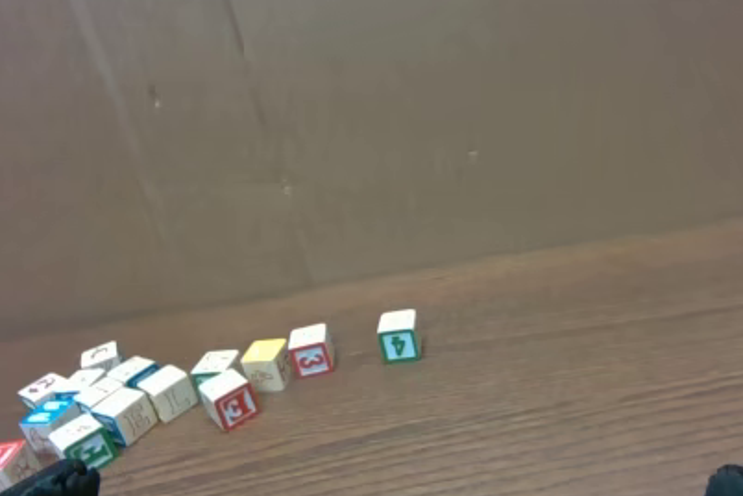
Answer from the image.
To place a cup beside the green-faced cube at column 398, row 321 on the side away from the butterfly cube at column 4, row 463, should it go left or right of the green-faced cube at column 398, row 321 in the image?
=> Right.
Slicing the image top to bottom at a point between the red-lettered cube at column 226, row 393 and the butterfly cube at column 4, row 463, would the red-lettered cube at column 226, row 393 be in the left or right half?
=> Right.
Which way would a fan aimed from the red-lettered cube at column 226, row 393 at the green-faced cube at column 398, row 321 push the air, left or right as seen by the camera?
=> Right.
